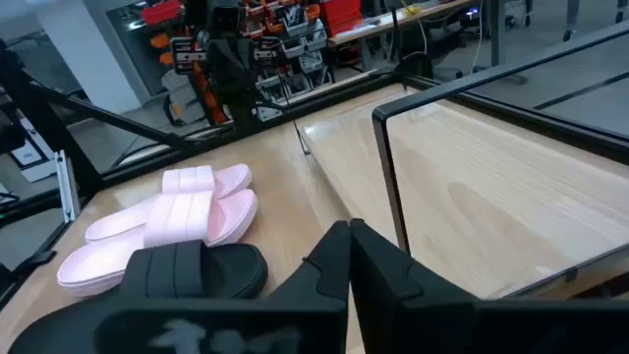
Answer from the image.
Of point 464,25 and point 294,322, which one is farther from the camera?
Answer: Point 464,25
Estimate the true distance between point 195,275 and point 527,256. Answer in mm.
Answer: 253 mm
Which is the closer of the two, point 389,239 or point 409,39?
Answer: Point 389,239
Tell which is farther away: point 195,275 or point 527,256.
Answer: Point 195,275
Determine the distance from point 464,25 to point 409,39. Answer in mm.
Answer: 804 mm
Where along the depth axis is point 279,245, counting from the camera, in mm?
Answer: 350 mm
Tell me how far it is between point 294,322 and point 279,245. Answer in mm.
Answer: 322 mm
